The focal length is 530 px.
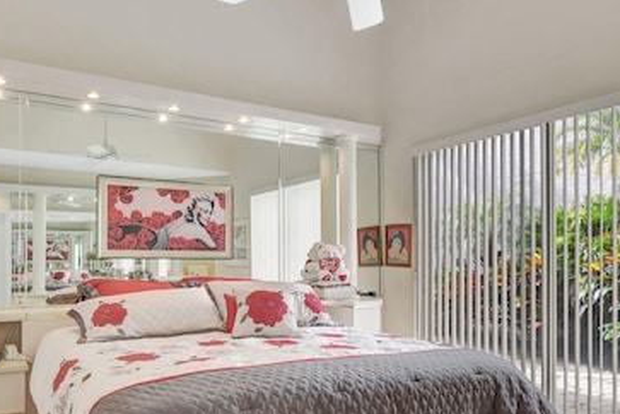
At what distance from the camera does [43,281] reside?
3258 mm

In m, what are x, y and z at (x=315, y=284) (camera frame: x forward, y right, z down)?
(4.21, 0.03, 0.62)

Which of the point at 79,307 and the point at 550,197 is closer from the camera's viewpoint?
the point at 79,307

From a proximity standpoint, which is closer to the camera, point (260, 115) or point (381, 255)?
point (260, 115)

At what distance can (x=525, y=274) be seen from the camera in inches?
147

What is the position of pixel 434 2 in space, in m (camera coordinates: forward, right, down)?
(4.69, 0.98, -1.63)

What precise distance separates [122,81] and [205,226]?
1190 millimetres

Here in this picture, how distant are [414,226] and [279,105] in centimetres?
154

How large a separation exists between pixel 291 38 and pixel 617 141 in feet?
8.43

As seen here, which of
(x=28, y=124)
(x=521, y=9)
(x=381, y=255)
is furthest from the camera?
(x=381, y=255)

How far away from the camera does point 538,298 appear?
3.68m

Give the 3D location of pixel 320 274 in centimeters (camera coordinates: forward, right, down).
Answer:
(422, 7, 54)

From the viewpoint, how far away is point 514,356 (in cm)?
378

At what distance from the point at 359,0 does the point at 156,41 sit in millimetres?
1717

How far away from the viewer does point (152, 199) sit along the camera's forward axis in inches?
150

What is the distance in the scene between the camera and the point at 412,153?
475cm

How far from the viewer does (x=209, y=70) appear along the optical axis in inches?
165

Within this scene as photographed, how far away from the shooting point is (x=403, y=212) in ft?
15.8

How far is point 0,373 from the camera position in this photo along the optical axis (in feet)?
8.74

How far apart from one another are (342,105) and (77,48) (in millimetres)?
2292

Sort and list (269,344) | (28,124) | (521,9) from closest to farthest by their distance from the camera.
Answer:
1. (269,344)
2. (28,124)
3. (521,9)

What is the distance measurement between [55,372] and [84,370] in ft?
1.48

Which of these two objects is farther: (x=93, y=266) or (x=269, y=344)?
(x=93, y=266)
